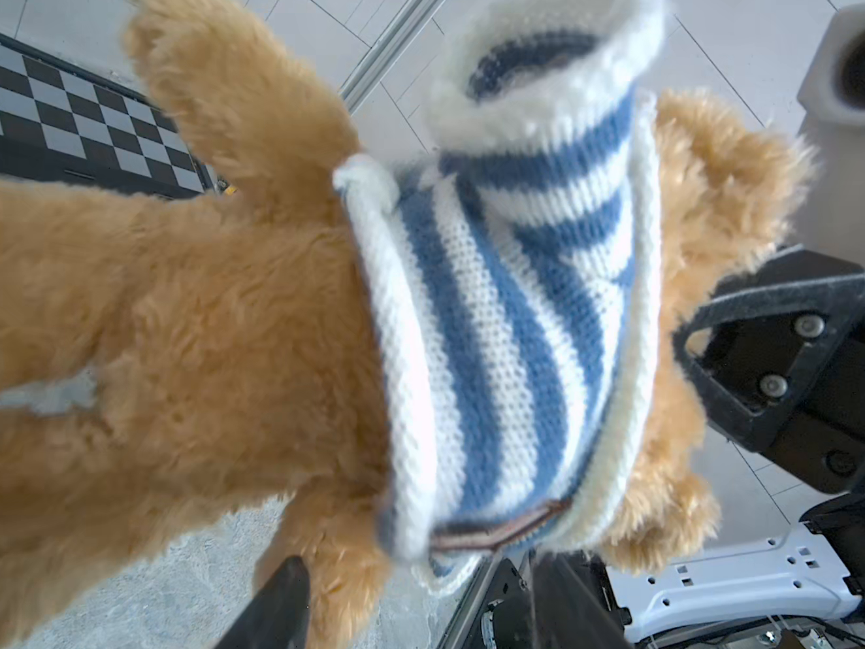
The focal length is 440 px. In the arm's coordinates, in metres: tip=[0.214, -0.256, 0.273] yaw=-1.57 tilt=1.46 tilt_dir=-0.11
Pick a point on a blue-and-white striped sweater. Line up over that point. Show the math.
Blue-and-white striped sweater: pixel (492, 316)
Where the gripper would land: (364, 608)
Gap right in the picture: about -0.027 m, ignoring height (the point only appears right of the landing spot because of the viewpoint)
Gap up in the picture: about 0.017 m
Picture right, in the arm's axes = (cos(yaw), sin(yaw)) = (cos(-1.57), sin(-1.57)) = (0.001, -1.000)
Picture up, in the arm's axes = (-sin(yaw), cos(yaw)) = (1.000, 0.001)
Move = gap right * picture right + gap up * picture up = -0.027 * (0.001, -1.000) + 0.017 * (1.000, 0.001) = (0.017, 0.027) m
Goal = tip + move = (0.214, -0.256) + (0.017, 0.027) = (0.231, -0.229) m
Length of the move = sqrt(0.017^2 + 0.027^2) = 0.032 m
Lined up to begin with (within 0.02 m)? 0.032 >= 0.02, so no
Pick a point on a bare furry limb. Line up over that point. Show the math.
Bare furry limb: pixel (235, 97)
Where the gripper would land: (364, 608)
Gap right in the picture: about -0.084 m
Gap up in the picture: about 0.063 m
Picture right, in the arm's axes = (cos(yaw), sin(yaw)) = (cos(-1.57), sin(-1.57)) = (0.001, -1.000)
Picture up, in the arm's axes = (-sin(yaw), cos(yaw)) = (1.000, 0.001)
Move = gap right * picture right + gap up * picture up = -0.084 * (0.001, -1.000) + 0.063 * (1.000, 0.001) = (0.063, 0.084) m
Goal = tip + move = (0.214, -0.256) + (0.063, 0.084) = (0.277, -0.172) m
Length of the move = sqrt(0.063^2 + 0.084^2) = 0.105 m
Lined up to begin with (within 0.02 m)? 0.105 >= 0.02, so no
